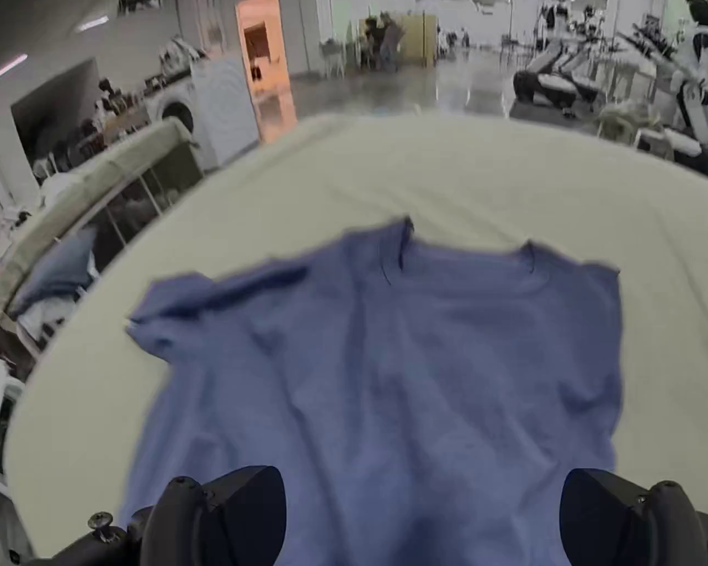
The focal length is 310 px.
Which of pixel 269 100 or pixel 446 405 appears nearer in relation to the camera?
pixel 446 405

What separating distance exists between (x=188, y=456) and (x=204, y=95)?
232.1cm

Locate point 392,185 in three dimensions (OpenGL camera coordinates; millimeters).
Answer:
(52, 145, -451)

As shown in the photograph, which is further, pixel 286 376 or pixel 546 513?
pixel 286 376

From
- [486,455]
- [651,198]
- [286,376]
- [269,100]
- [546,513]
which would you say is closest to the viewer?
[546,513]

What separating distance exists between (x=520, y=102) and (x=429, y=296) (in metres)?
3.779

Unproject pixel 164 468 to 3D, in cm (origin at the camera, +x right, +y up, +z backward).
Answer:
(-15.8, -13.4, -19.2)

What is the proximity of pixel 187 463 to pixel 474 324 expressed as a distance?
25.3 centimetres

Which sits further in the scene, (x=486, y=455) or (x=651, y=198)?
(x=651, y=198)

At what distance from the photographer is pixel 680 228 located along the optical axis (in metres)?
0.308

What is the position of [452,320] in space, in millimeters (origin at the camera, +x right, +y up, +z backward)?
(80, -30, -246)

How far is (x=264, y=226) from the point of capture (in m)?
0.422

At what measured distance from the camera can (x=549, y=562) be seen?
9.8cm

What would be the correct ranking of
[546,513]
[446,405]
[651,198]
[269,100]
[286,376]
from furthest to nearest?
[269,100]
[651,198]
[286,376]
[446,405]
[546,513]

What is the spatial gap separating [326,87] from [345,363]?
17.359ft

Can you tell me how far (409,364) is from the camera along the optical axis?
0.731ft

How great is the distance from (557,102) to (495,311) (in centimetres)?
367.6

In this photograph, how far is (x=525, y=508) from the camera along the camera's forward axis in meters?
0.120

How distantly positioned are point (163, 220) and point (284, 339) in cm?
45.4

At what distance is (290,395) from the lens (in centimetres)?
22.5

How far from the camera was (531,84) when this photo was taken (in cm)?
263.3

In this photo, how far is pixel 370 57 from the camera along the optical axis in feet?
18.065

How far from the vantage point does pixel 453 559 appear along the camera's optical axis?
0.119 meters
